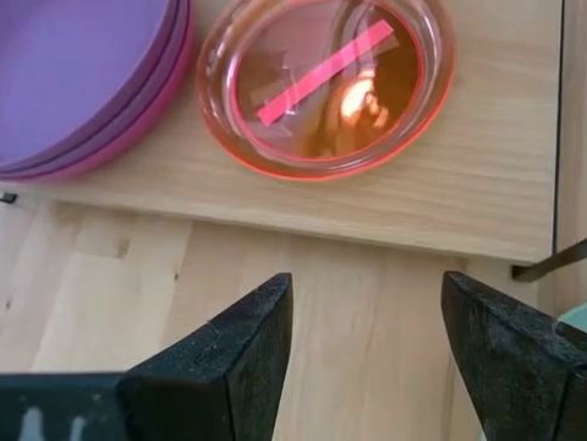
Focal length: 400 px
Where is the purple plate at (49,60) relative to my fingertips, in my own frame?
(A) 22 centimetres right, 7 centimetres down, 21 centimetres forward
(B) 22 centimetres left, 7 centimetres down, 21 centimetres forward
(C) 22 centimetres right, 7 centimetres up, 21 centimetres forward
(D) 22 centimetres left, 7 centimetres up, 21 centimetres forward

(D)

